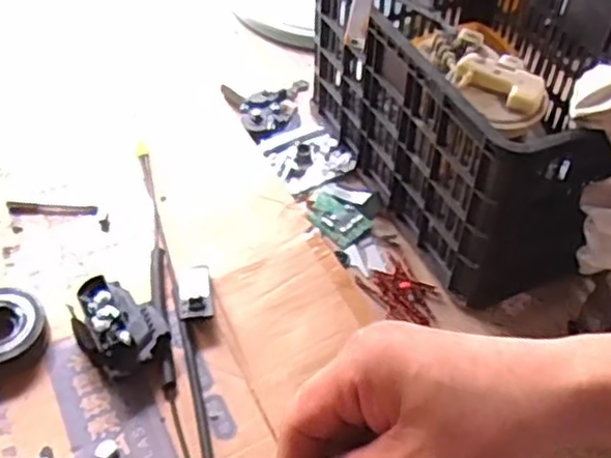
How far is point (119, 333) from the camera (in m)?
0.792
